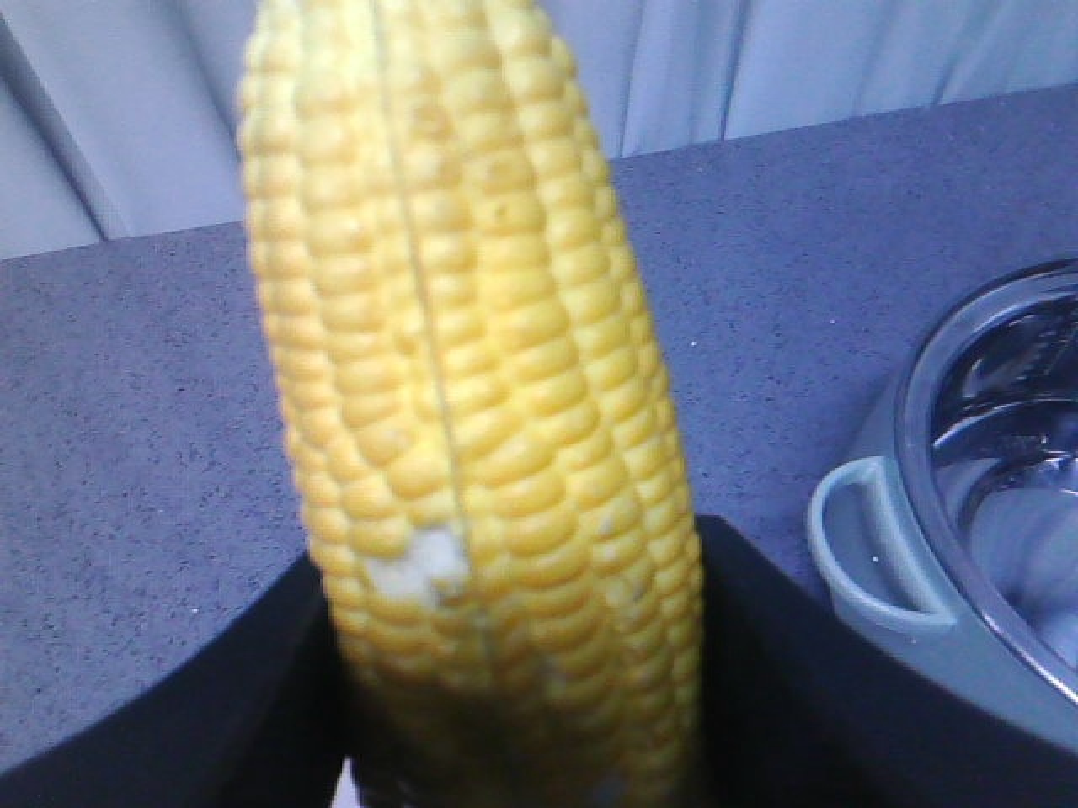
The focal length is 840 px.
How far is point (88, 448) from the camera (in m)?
0.53
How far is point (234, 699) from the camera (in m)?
0.07
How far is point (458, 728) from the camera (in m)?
0.09
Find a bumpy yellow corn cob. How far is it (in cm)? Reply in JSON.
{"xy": [484, 450], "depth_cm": 8.4}
